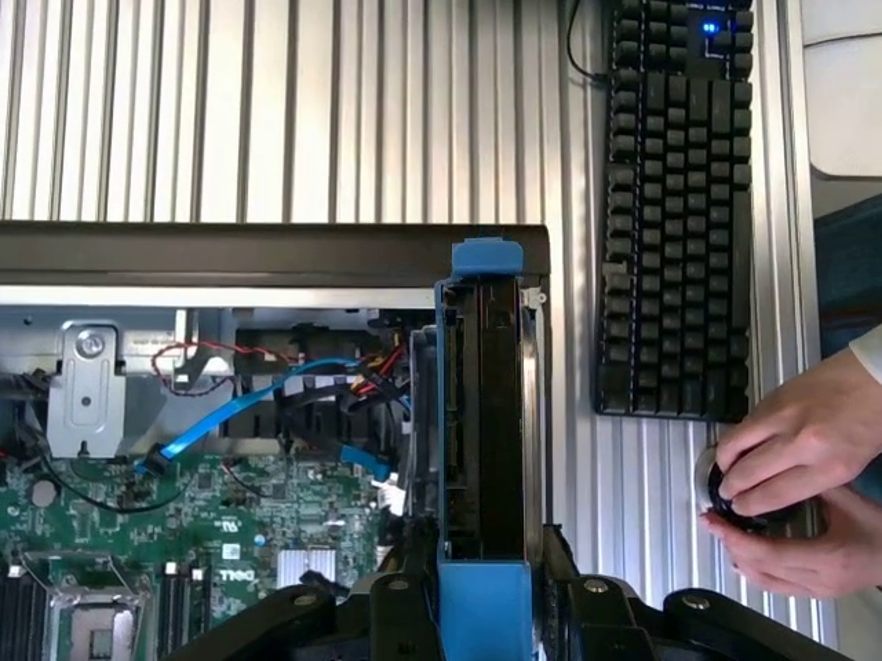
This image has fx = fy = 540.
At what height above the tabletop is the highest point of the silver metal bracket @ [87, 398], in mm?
106 millimetres.
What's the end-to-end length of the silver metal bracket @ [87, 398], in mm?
82 millimetres.
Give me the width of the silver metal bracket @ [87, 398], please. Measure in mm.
48 millimetres.
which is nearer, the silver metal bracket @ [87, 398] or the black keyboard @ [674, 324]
The silver metal bracket.
